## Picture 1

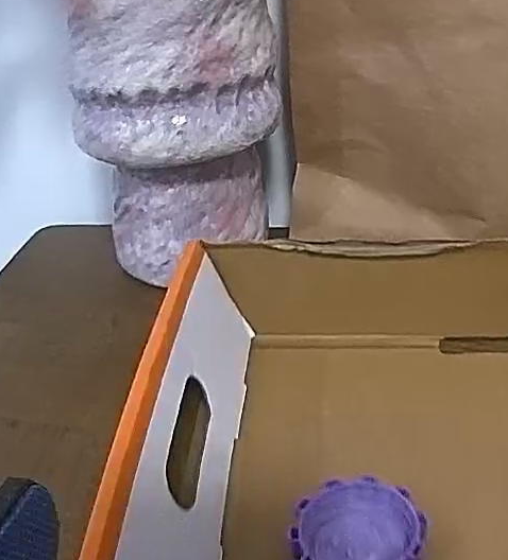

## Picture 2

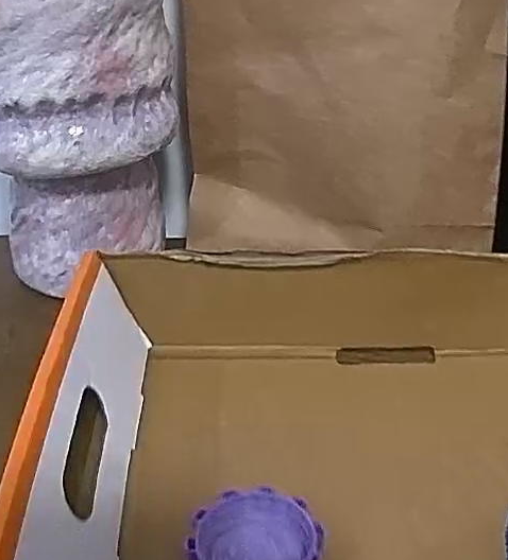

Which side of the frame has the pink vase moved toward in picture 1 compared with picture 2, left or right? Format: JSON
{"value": "right"}
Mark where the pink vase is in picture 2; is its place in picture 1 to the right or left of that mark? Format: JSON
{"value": "right"}
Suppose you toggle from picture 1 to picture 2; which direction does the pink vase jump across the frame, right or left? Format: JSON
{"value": "left"}
